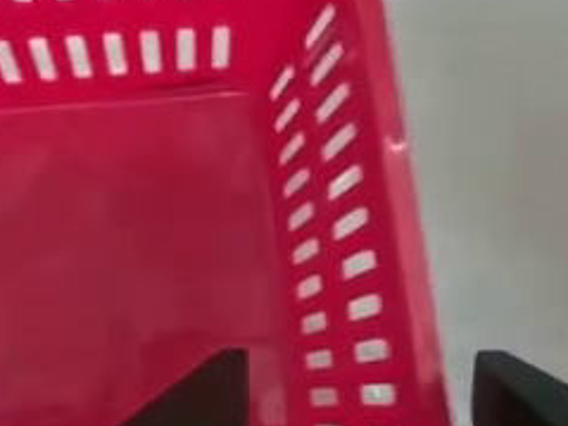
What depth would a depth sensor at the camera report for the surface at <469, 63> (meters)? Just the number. 0.186
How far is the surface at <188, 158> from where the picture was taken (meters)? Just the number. 0.170
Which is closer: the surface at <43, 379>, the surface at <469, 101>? surface at <43, 379>
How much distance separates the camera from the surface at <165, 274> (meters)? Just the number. 0.165
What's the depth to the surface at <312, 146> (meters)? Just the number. 0.145
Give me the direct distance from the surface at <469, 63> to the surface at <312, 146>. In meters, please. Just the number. 0.061
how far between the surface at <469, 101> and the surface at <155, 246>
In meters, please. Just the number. 0.081
